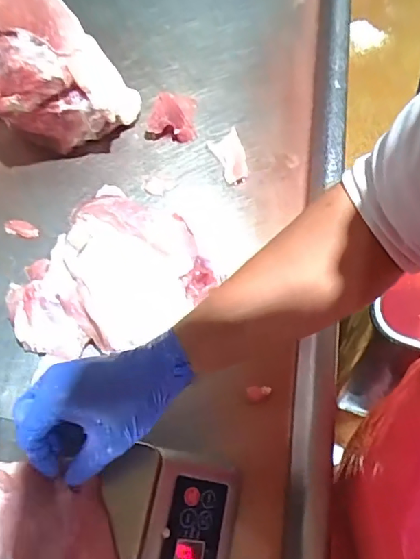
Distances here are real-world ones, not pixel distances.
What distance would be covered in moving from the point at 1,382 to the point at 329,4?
2.380 ft

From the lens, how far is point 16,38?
614 mm

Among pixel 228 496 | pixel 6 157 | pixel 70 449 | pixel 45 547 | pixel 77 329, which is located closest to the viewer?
pixel 45 547

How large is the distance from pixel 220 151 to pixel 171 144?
6.7 cm

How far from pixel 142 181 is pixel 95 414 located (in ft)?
1.25

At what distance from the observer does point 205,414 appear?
616mm

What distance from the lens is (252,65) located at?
0.76 m

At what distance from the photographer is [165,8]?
786mm

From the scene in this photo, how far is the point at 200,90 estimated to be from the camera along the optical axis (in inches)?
28.43

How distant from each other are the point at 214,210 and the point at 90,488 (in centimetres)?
37.5

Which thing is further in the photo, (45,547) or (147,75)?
(147,75)

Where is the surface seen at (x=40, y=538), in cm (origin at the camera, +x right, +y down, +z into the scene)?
(-12.0, 18.5, 34.3)

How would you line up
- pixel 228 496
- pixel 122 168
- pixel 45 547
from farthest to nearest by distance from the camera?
pixel 122 168, pixel 228 496, pixel 45 547

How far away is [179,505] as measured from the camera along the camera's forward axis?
1.415 ft

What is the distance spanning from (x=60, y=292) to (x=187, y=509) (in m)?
0.29

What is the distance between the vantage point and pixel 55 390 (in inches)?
14.21

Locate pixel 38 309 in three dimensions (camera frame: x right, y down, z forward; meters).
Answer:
(-0.194, 0.036, 0.569)

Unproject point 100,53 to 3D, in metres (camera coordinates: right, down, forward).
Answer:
(-0.137, -0.284, 0.660)

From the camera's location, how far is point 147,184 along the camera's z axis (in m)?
0.66

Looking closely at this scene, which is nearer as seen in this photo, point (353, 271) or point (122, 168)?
point (353, 271)

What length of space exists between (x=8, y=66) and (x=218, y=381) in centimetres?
43.1

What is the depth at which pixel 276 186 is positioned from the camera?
65.4 cm
